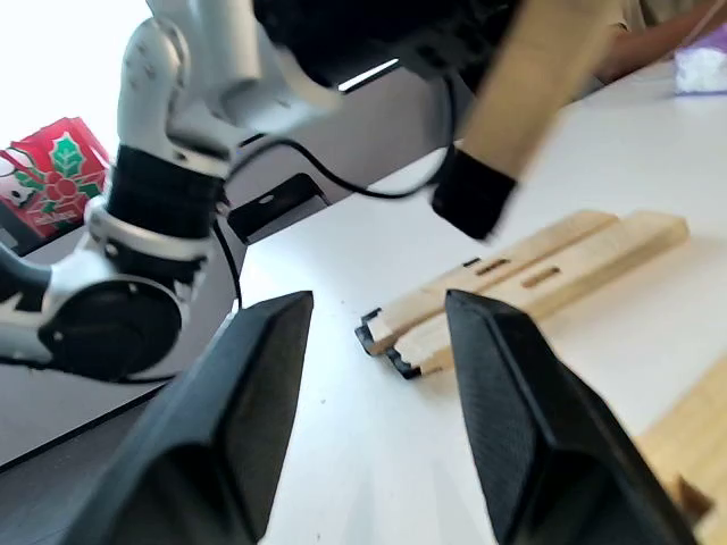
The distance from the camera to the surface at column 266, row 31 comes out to 149 millimeters.
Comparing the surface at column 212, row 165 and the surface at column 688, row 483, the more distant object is the surface at column 212, row 165.
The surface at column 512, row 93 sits 104 millimeters from the camera.
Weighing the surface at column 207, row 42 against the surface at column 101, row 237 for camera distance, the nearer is the surface at column 207, row 42.
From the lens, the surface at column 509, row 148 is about 107 millimeters away.
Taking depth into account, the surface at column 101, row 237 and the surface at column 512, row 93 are 238 millimeters apart.
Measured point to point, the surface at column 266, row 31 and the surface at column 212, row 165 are 85 millimeters apart.
